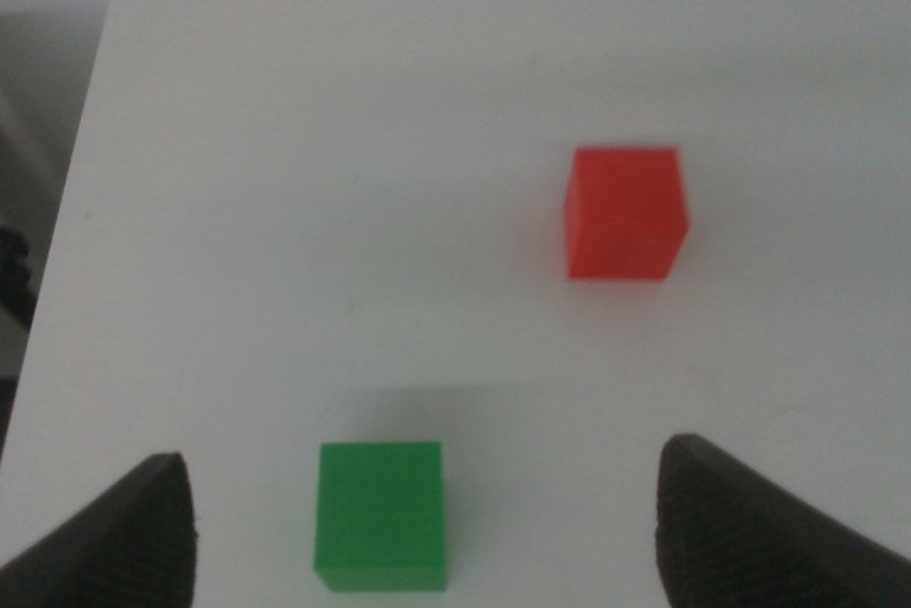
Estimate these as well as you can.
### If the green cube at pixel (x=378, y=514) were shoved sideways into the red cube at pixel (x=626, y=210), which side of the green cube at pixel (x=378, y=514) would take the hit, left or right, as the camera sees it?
Right

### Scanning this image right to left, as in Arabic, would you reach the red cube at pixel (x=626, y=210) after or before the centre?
Before

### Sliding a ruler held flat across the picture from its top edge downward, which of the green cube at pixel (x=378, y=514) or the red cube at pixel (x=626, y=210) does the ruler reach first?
The red cube

